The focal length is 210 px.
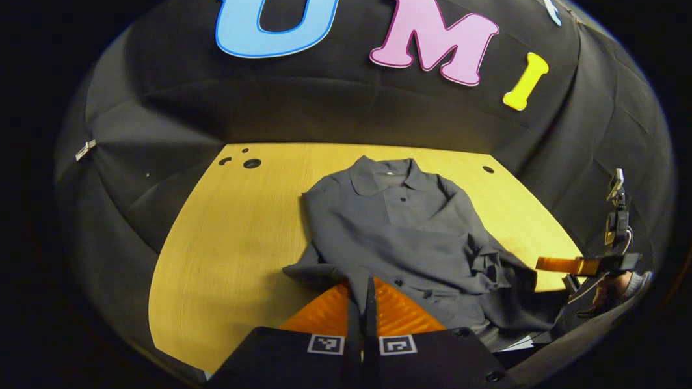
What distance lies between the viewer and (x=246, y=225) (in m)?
0.380

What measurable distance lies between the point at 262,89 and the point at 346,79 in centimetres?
21.4

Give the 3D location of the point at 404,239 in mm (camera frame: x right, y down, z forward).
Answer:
(110, 96, 373)

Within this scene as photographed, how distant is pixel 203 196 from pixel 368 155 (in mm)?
492

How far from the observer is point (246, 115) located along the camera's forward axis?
505 millimetres

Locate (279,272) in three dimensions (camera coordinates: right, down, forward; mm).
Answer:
(-111, 146, 310)

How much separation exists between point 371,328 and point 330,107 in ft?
1.812

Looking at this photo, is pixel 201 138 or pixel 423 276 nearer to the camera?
pixel 423 276

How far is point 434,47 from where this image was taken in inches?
13.34

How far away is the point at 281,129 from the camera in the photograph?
0.573 m

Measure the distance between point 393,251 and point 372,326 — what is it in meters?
0.229

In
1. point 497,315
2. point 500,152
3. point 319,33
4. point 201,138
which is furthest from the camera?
point 500,152

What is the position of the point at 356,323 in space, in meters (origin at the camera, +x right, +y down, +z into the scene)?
(0.004, 0.073, 0.085)

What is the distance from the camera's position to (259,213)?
411 mm

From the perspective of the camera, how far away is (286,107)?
1.638 feet

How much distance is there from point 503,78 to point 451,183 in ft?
1.384

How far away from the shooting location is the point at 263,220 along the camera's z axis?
1.301 ft

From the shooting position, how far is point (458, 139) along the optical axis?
2.097ft

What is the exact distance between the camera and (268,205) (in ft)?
1.421

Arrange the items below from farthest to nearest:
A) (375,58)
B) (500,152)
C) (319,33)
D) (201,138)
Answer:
1. (500,152)
2. (201,138)
3. (375,58)
4. (319,33)

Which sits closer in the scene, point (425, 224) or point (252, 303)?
point (252, 303)

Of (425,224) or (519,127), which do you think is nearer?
(425,224)

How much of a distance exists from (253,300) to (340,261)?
0.521 ft
